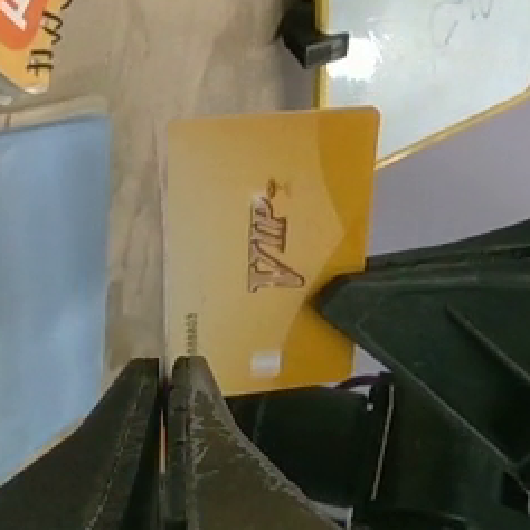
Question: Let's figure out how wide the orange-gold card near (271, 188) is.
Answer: 5.4 cm

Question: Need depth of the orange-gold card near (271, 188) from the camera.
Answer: 21.8 cm

